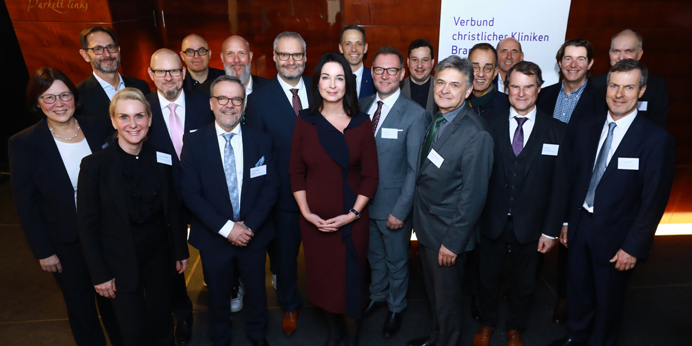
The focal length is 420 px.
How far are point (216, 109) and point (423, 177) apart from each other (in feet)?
4.52

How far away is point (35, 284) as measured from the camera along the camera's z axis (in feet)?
12.9

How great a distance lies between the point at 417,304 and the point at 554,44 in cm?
300

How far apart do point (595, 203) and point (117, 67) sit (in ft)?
12.1

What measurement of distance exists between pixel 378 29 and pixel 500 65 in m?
1.26

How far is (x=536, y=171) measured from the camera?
8.71ft

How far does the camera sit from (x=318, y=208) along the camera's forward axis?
266cm

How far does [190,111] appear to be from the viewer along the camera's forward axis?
319cm

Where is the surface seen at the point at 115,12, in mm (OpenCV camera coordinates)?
(-2399, -1665, 4375)

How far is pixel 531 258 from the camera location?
2.87m

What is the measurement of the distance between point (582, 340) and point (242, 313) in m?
2.57

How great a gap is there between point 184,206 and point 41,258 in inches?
34.8

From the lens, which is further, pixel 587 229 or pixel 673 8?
pixel 673 8

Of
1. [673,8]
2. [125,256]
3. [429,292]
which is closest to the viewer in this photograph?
[125,256]

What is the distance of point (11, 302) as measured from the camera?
3650mm

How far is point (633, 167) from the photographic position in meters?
2.46

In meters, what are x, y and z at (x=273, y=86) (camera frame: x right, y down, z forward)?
(-0.54, -0.64, 3.14)

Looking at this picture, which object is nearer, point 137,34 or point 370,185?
point 370,185

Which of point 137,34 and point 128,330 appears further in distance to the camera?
point 137,34

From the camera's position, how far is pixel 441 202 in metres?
2.60

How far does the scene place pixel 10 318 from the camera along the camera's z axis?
136 inches

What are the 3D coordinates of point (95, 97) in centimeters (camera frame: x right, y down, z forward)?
(-199, -60, 334)

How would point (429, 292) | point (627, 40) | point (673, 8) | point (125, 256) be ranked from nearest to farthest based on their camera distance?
point (125, 256)
point (429, 292)
point (627, 40)
point (673, 8)
